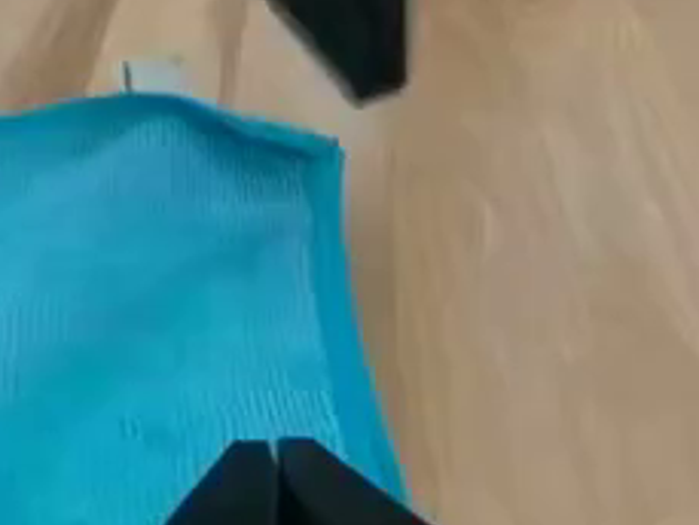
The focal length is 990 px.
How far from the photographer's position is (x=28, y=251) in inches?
9.56

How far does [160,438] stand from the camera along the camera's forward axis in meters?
0.202

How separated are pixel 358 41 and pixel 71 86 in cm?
14.6

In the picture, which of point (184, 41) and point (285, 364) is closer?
point (285, 364)

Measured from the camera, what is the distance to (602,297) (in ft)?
0.842

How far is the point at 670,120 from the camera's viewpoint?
32.6 centimetres

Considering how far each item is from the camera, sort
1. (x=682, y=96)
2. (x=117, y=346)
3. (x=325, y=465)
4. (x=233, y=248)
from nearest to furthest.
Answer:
(x=325, y=465), (x=117, y=346), (x=233, y=248), (x=682, y=96)

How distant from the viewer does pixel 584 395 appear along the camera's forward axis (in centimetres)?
23.1

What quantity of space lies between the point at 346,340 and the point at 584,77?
156 mm

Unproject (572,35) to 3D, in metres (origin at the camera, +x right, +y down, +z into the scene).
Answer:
(0.075, -0.078, 0.366)

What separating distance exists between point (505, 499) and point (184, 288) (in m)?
0.088

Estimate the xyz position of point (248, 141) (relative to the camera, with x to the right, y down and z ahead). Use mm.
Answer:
(-30, -34, 285)

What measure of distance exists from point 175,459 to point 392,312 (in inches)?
2.78

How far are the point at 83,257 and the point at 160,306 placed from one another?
27mm

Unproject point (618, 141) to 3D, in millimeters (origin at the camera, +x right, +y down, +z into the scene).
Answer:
(77, -35, 314)

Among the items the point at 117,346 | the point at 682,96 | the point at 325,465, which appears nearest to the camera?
the point at 325,465

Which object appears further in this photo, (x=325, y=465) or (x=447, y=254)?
(x=447, y=254)

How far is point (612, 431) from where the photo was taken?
222 millimetres

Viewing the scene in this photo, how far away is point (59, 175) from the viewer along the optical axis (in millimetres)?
268

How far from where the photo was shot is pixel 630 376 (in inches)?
9.31

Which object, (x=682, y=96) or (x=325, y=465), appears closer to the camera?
(x=325, y=465)

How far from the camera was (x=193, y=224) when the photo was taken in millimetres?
257

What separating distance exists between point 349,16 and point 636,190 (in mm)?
129
